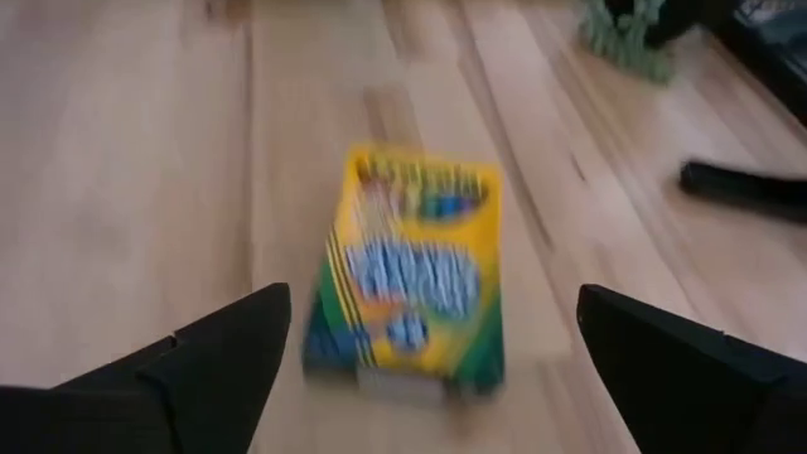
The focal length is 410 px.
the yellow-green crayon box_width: 2.7in
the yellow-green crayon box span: 4.0in
